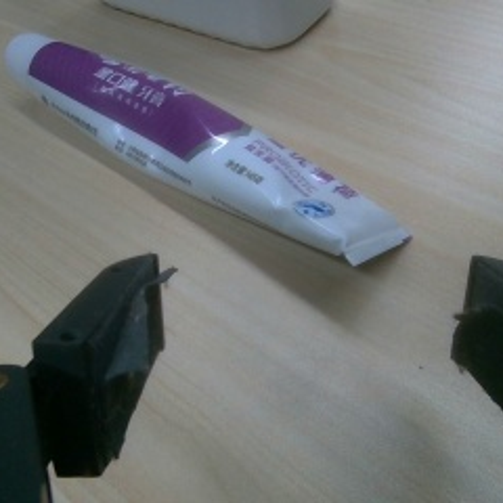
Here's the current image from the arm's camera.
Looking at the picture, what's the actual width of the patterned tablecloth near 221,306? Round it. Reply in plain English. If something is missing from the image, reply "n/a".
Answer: n/a
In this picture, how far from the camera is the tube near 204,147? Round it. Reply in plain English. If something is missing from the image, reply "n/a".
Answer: The distance from the camera to the tube near 204,147 is 16 cm.
